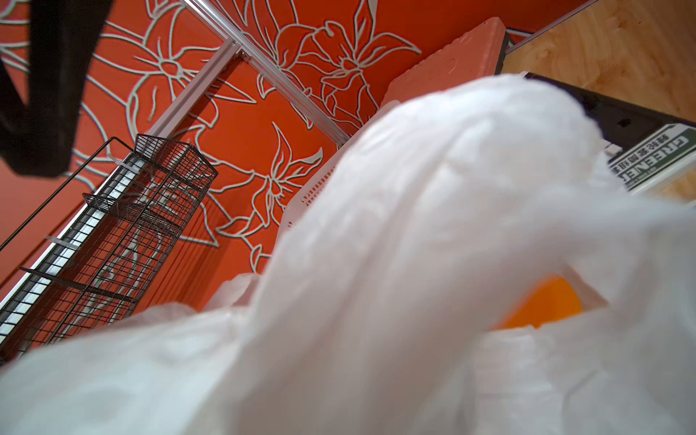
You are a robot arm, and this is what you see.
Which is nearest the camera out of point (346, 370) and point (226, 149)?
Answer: point (346, 370)
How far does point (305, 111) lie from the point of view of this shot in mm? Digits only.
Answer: 782
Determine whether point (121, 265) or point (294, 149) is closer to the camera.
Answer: point (121, 265)
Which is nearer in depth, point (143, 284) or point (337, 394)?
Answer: point (337, 394)
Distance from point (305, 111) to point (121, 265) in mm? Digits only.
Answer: 583
